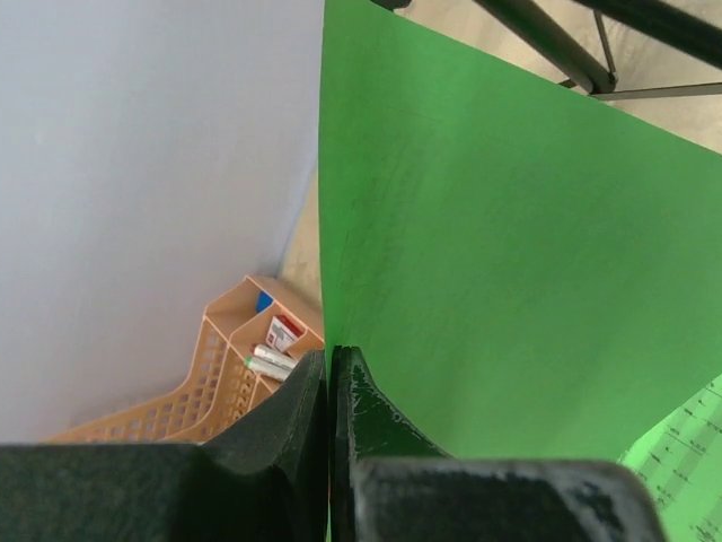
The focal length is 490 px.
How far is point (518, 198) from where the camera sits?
0.159m

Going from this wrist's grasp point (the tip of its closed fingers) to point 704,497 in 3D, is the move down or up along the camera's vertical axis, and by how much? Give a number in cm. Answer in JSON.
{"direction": "down", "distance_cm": 11.7}

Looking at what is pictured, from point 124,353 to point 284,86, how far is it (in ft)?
1.316

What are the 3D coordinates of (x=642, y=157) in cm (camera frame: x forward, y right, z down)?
(16.2, 9.4, -3.8)

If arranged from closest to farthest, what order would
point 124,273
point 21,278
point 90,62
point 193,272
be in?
point 90,62
point 21,278
point 124,273
point 193,272

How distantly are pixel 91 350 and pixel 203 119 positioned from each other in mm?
319

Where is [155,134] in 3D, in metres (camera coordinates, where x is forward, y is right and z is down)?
(0.546, -0.232, -0.153)

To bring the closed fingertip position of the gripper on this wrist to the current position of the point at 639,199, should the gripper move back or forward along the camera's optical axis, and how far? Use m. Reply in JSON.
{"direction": "forward", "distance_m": 0.022}

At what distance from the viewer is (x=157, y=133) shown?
1.793 feet

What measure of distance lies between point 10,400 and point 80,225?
0.233 m

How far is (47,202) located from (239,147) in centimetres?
22.0

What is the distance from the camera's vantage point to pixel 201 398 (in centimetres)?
67.3

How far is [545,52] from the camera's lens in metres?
0.301

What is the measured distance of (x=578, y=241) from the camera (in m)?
0.174

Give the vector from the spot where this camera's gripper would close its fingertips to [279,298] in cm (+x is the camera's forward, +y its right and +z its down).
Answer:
(46.8, -9.6, 0.9)

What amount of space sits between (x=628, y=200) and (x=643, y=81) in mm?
242

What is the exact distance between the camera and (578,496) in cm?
3.1

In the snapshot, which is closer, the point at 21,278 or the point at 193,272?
the point at 21,278

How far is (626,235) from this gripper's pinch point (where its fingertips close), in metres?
0.117

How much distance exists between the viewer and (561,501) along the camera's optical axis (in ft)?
0.102

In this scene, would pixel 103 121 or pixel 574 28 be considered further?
pixel 103 121

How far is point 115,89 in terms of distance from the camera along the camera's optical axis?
1.662ft

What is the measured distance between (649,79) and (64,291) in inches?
24.12

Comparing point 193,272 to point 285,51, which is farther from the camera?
point 193,272

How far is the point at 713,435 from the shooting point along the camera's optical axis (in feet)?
0.993

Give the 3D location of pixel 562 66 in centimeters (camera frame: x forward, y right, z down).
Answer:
(31.7, 13.2, -13.4)

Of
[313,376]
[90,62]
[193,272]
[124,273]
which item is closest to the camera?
[313,376]
